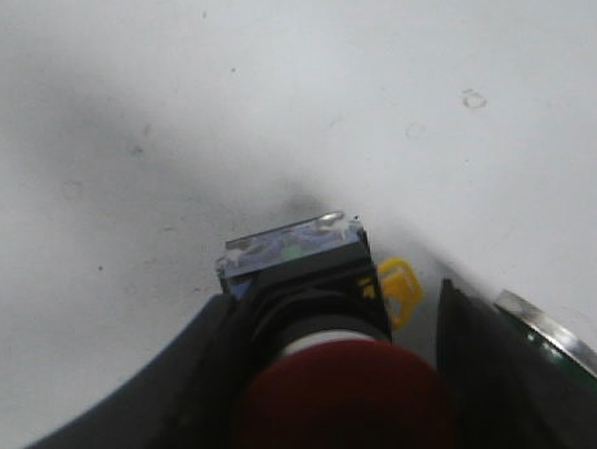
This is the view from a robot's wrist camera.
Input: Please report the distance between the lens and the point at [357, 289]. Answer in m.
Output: 0.140 meters
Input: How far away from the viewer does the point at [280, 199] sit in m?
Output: 0.193 meters
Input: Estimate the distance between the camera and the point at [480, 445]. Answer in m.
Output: 0.099 meters
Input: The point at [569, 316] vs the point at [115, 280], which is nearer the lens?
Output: The point at [115, 280]
